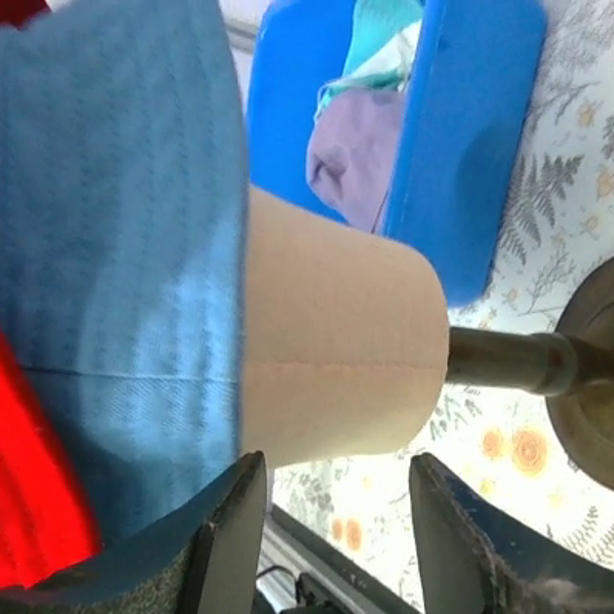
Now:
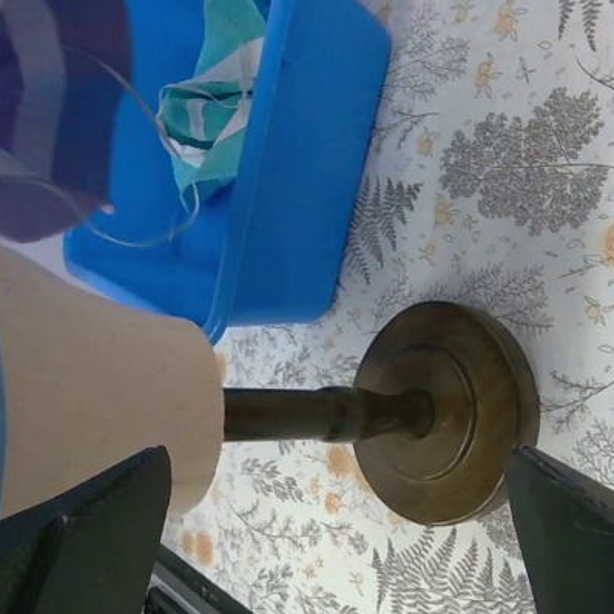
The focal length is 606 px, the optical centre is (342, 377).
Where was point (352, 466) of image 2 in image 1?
[508, 449]
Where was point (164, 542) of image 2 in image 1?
[315, 529]
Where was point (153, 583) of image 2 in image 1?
[303, 569]
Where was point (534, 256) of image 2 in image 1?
out of view
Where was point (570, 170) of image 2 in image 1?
out of view
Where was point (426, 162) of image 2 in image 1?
[587, 134]
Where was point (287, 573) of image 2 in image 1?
hidden
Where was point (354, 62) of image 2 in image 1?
[509, 40]
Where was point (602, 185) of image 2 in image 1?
out of view
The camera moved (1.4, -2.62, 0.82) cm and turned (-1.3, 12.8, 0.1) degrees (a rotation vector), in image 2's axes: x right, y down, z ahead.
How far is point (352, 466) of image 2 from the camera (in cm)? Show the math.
In image 1: (508, 449)
Lens distortion: small
With the camera's turn undone = (508, 449) rotated by (1.3, -12.8, -0.1) degrees = (369, 433)
Shift in y = 433 − 466 = -33 px
Pixels from centre = 433 − 377 = 56 px
Depth = (focal length × move down − pixels from centre × move ahead) / shift = (606 × (-2.62) − 56 × 0.82) / (-33) = (-1587.72 − 45.92) / (-33) = -1633.64 / (-33) = 49.5 cm
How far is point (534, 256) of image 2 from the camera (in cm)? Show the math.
In image 1: out of view, so can't triangulate
Estimated depth ≈ 38.0 cm
